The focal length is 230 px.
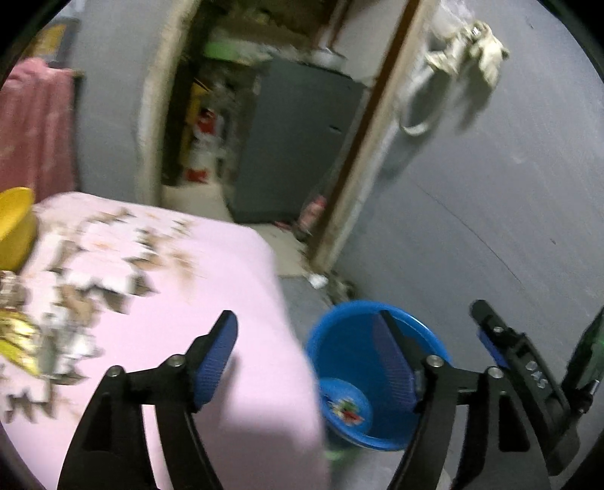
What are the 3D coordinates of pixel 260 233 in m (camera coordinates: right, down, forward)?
(-0.219, -0.107, 1.183)

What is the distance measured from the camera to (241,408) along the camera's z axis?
137 millimetres

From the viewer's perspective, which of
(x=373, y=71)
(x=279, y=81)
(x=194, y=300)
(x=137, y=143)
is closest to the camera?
(x=194, y=300)

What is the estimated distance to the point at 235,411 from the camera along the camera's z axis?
0.13 metres

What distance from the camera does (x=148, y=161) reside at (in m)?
0.50

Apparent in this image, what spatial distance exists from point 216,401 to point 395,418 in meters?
0.42

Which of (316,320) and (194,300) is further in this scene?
(316,320)

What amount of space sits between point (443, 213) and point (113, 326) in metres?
0.79

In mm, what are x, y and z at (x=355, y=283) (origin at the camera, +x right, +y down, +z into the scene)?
(230, 131, 1006)

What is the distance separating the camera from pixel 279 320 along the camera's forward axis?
215 mm

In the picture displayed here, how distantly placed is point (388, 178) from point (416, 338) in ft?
2.05

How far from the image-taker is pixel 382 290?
2.804 ft

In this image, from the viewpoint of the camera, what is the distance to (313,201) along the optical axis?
47.07 inches

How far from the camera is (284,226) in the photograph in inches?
50.42

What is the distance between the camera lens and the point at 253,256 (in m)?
0.28

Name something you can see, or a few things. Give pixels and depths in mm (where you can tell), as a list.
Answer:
- blue bucket (342, 317): 380 mm
- yellow bowl (13, 222)
- pink cloth (211, 302): 192 mm

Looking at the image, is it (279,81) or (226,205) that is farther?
(226,205)

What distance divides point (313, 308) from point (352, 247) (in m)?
0.32
